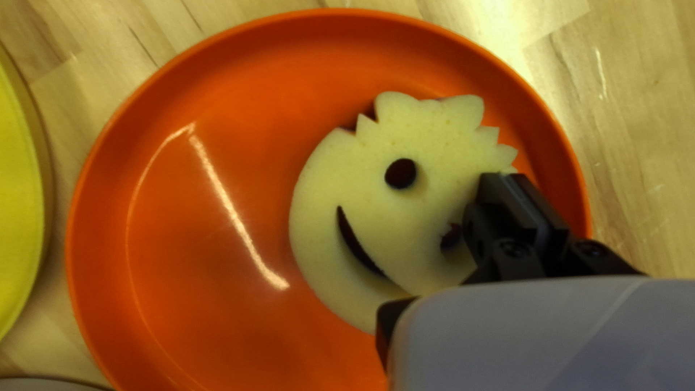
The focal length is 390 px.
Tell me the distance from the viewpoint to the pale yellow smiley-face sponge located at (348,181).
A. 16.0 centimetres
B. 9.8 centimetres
A
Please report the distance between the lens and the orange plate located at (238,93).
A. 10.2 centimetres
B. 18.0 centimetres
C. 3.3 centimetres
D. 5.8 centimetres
B
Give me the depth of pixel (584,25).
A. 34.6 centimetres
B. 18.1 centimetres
B
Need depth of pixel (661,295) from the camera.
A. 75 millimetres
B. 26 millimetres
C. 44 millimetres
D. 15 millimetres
A
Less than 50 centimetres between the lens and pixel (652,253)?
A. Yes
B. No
A
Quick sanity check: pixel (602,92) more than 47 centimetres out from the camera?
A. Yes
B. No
B
